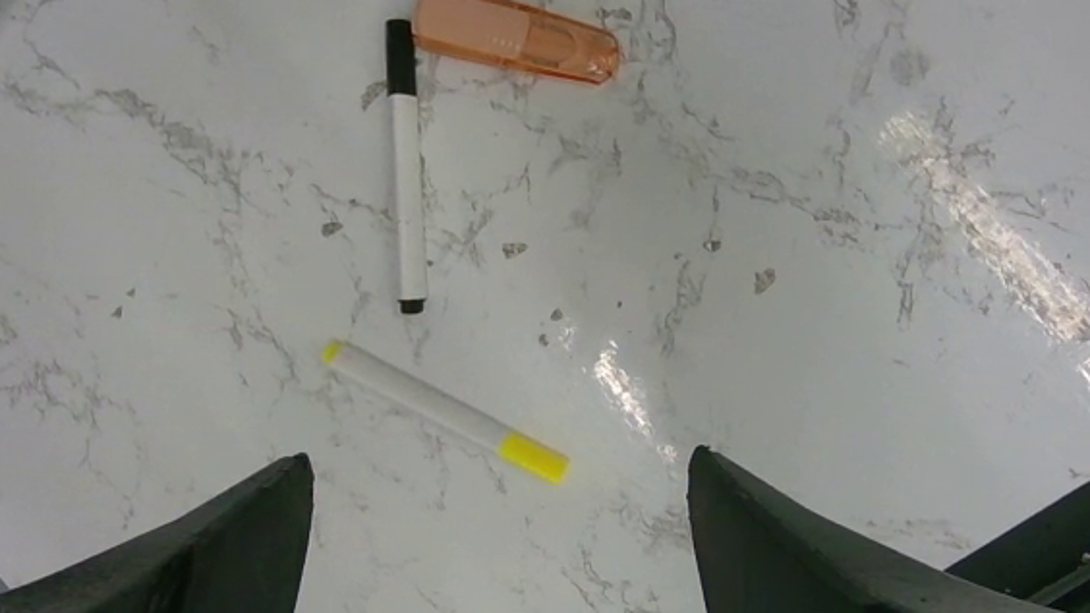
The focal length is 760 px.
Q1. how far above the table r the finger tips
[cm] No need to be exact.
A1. 18 cm

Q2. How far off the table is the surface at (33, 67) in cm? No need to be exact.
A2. 0 cm

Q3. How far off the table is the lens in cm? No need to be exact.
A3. 32 cm

